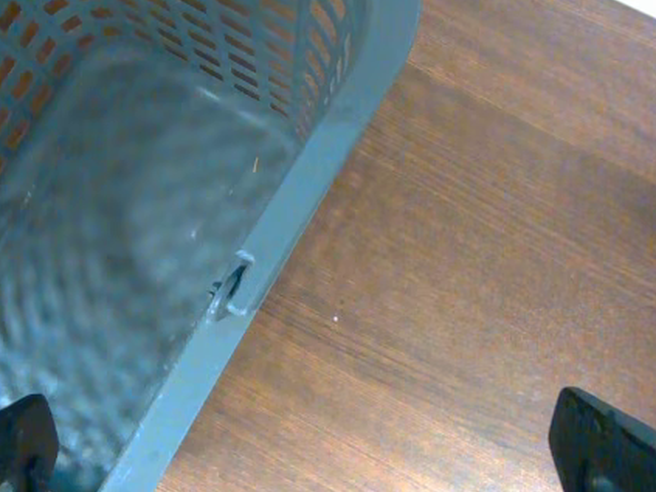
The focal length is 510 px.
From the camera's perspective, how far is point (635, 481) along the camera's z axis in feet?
0.244

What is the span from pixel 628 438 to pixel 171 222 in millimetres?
405

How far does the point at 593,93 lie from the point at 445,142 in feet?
0.483

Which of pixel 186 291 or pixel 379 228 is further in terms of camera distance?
pixel 379 228

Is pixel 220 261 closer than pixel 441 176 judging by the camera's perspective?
Yes

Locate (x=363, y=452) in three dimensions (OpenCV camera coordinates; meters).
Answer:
(0.031, 0.181, 0.444)

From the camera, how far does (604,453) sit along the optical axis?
0.081m

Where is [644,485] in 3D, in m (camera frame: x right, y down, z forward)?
(0.045, 0.034, 0.072)

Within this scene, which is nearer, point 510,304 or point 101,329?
point 101,329

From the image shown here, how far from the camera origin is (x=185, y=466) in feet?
1.446

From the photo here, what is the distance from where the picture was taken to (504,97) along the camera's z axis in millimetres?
478

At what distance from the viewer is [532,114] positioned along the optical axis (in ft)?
1.563

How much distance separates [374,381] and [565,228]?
0.727ft

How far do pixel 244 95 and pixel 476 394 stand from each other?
33.2cm

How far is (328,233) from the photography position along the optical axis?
1.516ft

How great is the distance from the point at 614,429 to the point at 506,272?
400 millimetres

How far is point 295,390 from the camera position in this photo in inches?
17.64

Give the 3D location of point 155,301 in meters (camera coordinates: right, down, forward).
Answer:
(-0.148, 0.048, 0.427)

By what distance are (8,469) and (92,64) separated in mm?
447

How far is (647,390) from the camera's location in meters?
0.452

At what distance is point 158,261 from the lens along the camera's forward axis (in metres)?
0.431
